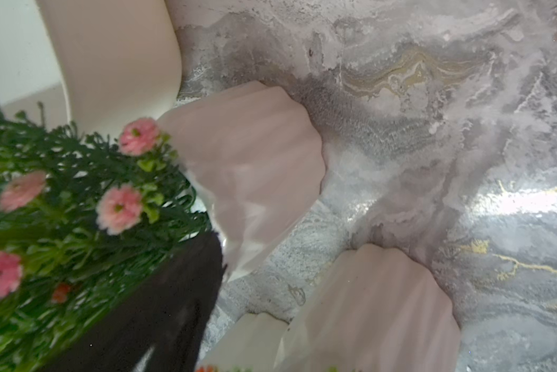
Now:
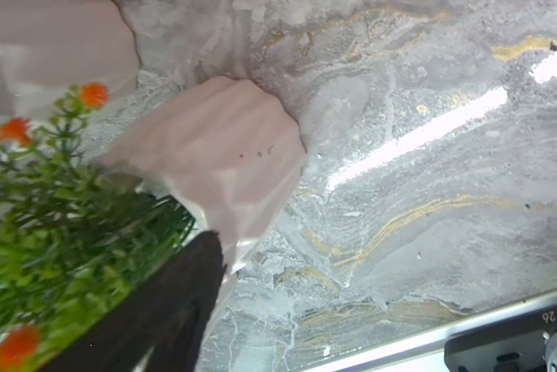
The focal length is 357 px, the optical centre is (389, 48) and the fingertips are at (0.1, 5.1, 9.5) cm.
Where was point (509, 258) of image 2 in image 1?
out of view
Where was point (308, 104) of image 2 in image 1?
[480, 320]
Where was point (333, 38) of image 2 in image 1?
[541, 282]
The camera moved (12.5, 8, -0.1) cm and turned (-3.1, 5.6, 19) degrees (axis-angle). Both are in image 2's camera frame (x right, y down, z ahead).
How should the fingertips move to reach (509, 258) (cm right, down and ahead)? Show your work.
In image 1: out of view, so can't triangulate
Depth ≈ 22.6 cm
Right of the camera ≈ 7.6 cm
Down from the camera ≈ 12.4 cm
Offset = (right, down, depth) - fingertips = (7.6, 12.4, 22.6) - (0.1, 5.1, 9.5) = (7.5, 7.3, 13.1) cm
Between the fingers? no
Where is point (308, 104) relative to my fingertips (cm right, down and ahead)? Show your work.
In image 1: (480, 320)
Lens distortion: small
Corrected for the turn = (480, 320) rotated by (3.1, -5.6, -19) degrees = (516, 248)
Disparity in x = 516 - 308 = 208 px
Pixels from centre = 516 - 389 = 127 px
Depth = (focal length · move right - pixels from centre · move ahead) / disparity = (357 · 12.5 - 127 · (-0.1)) / 208 = (4462.5 - (-12.7)) / 208 = 4475.2 / 208 = 21.5 cm
Right of the camera ≈ -4.9 cm
Down from the camera ≈ 3.1 cm
Offset = (right, down, depth) - fingertips = (-4.9, 3.1, 21.5) - (0.1, 5.1, 9.5) = (-5.0, -2.0, 12.0) cm
Between the fingers? no
